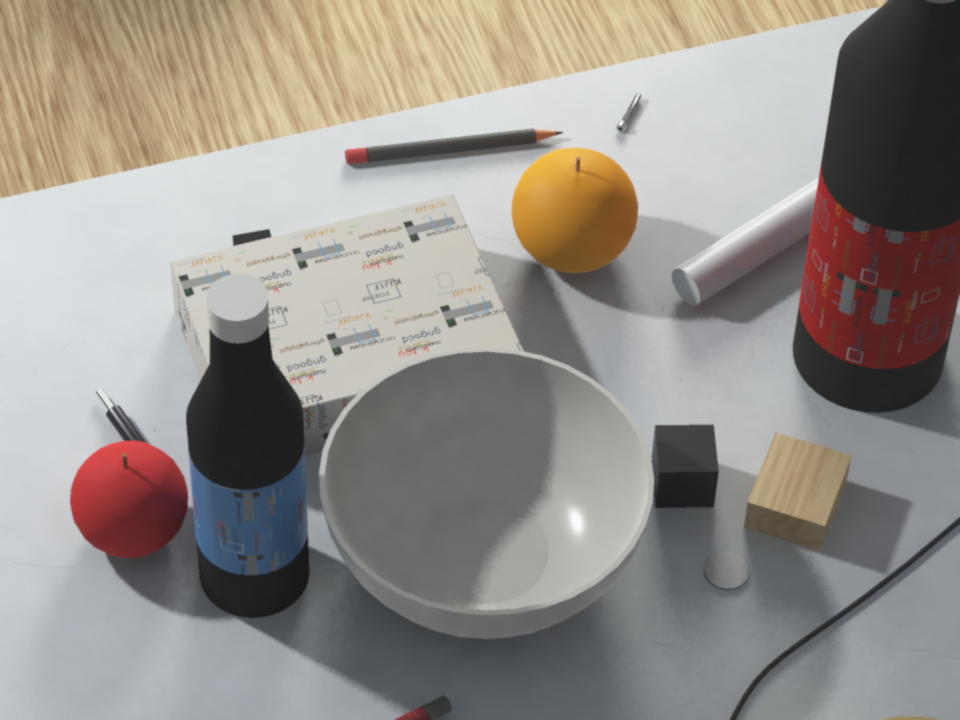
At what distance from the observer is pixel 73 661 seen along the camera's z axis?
162.5 centimetres

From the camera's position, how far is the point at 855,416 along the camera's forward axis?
1.741 meters

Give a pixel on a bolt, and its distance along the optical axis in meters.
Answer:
(626, 117), 1.881 meters

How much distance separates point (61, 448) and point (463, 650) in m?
0.262

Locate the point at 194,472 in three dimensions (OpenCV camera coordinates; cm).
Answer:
(-14.7, 5.8, 157.0)

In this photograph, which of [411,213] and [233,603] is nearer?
[233,603]

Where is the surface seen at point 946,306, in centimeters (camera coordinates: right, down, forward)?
(25.8, -3.0, 169.1)

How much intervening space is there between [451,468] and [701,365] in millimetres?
168

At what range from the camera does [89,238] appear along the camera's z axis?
1.815 m

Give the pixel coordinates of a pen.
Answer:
[447, 145]

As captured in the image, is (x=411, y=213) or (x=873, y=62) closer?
(x=873, y=62)

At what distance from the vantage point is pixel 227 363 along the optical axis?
1502 mm

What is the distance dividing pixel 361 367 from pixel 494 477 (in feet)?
0.315

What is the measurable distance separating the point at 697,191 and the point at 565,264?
120mm

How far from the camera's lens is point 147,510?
1629 mm

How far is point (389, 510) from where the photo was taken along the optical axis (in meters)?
1.677

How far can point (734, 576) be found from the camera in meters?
1.666

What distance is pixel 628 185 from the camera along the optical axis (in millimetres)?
1775
